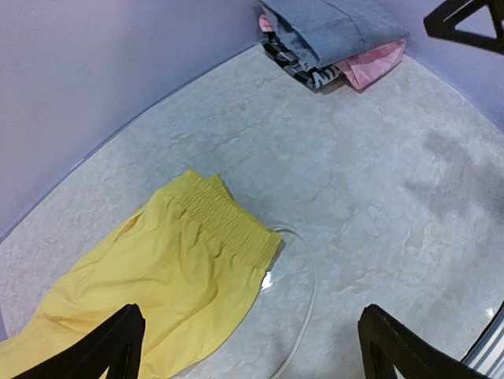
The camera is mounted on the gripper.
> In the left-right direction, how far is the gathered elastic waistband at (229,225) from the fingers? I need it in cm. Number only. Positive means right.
-2.9
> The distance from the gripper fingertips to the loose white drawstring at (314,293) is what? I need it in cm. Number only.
26.9
